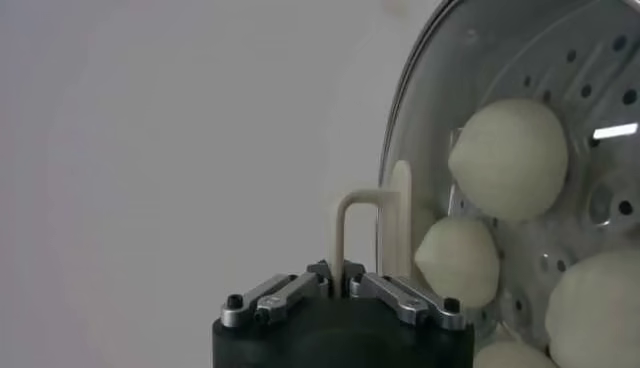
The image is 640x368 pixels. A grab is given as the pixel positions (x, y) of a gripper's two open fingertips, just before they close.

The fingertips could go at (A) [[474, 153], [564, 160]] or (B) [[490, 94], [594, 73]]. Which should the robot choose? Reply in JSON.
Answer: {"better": "A", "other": "slips"}

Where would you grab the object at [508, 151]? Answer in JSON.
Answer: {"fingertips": [[506, 227], [507, 92]]}

